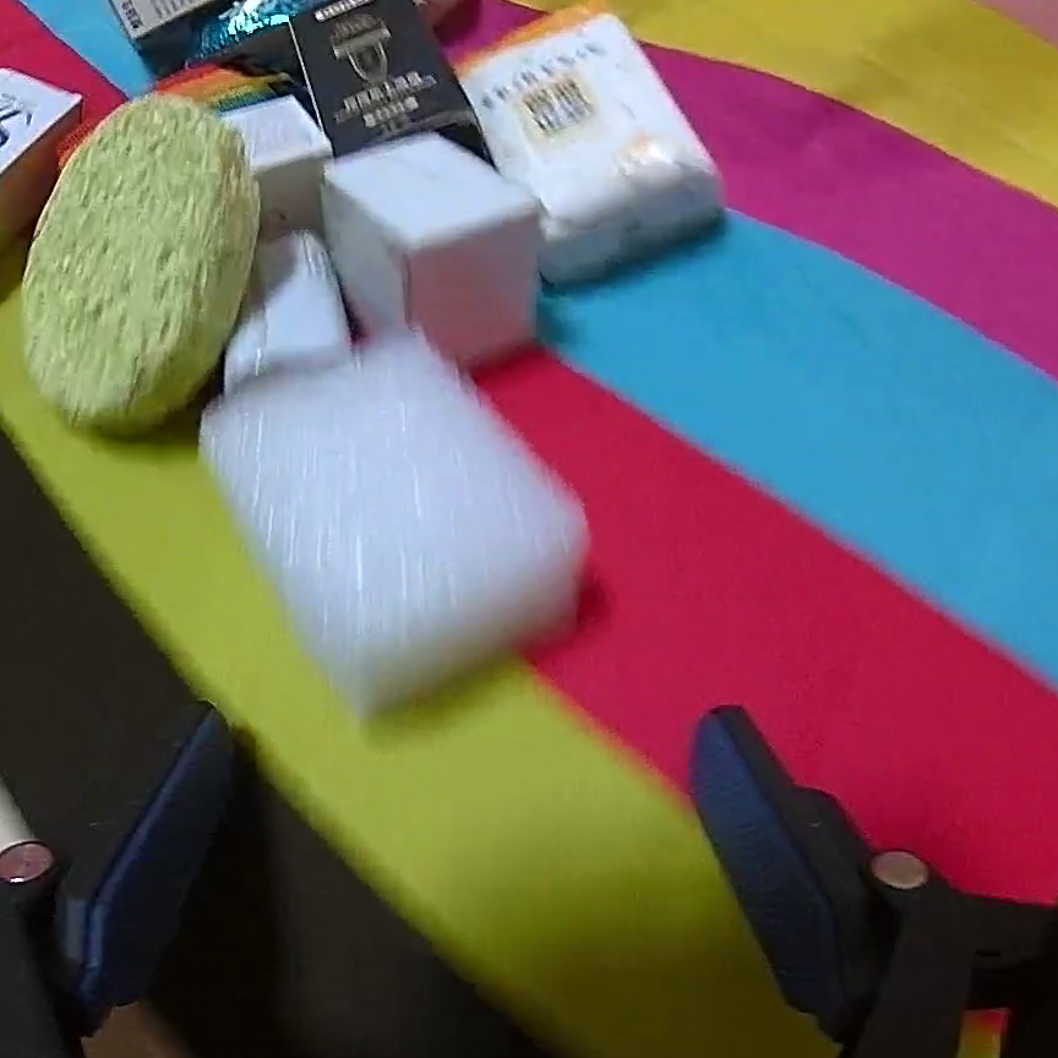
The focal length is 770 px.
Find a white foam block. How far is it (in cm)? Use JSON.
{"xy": [398, 508], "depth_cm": 12.1}
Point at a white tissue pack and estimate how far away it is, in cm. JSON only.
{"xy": [594, 153], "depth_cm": 17.2}
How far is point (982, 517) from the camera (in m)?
0.136
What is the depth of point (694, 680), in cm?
12.9
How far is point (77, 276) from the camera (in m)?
0.157
